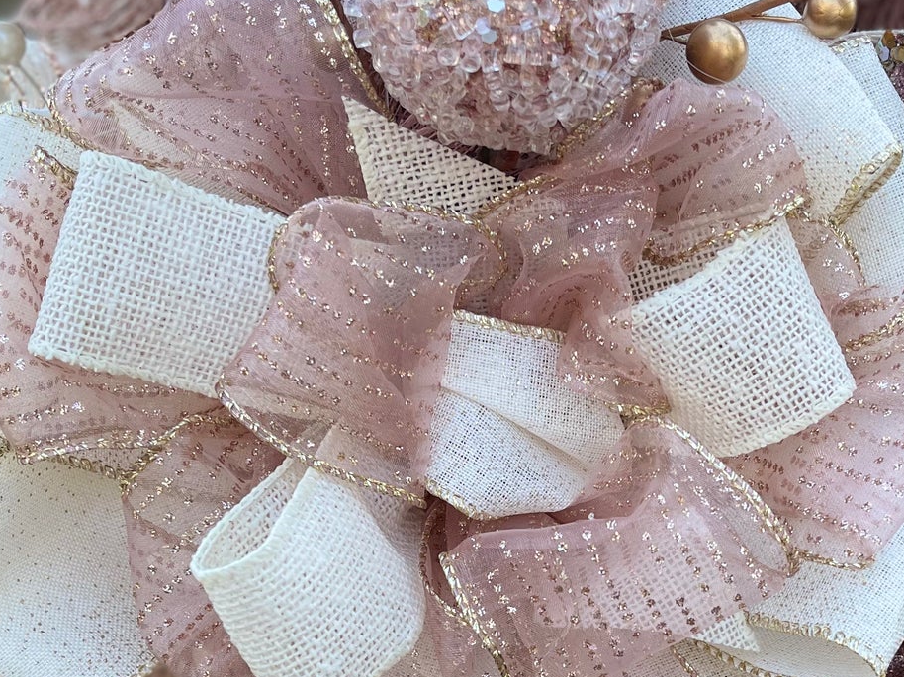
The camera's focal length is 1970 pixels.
Compute the depth of the bow loop at pixel (620, 570) in camera coordinates. Answer in a sentence.
Answer:
The camera depth at the bow loop at pixel (620, 570) is 48.4 centimeters.
